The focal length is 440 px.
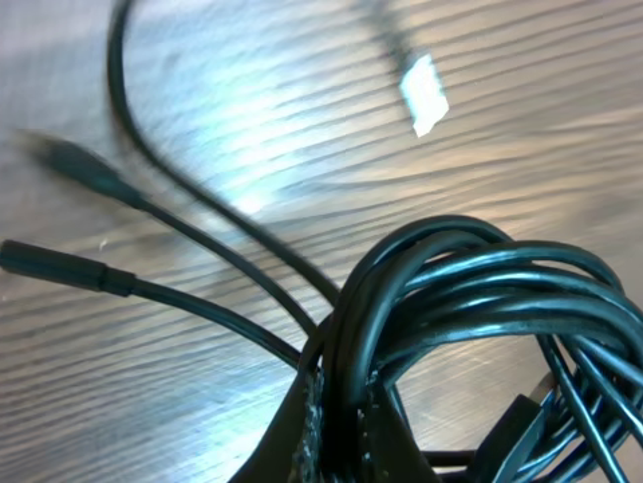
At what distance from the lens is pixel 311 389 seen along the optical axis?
82mm

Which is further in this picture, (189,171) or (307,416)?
(189,171)

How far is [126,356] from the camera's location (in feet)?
0.58

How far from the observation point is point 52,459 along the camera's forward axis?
0.561ft

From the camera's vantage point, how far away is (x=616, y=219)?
0.26 meters

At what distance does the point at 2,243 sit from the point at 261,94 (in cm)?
11.0

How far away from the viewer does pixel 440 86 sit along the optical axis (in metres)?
0.21

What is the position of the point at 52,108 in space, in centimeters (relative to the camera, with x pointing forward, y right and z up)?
(16.0, -9.6, 4.8)

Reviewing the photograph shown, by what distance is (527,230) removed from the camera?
239 mm

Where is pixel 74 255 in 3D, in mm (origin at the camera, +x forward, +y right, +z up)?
(166, -91, -5)

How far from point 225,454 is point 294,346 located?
0.182 ft

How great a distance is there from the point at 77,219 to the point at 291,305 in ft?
0.30

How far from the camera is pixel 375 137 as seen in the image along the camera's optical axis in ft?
0.66

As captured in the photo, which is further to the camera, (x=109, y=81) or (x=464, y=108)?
(x=464, y=108)

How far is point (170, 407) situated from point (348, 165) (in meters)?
0.13

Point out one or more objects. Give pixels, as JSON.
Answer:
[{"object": "coil", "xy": [493, 329]}]

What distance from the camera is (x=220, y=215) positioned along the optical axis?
183 mm

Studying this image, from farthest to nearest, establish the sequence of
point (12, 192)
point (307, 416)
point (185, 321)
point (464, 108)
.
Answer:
point (464, 108)
point (185, 321)
point (12, 192)
point (307, 416)
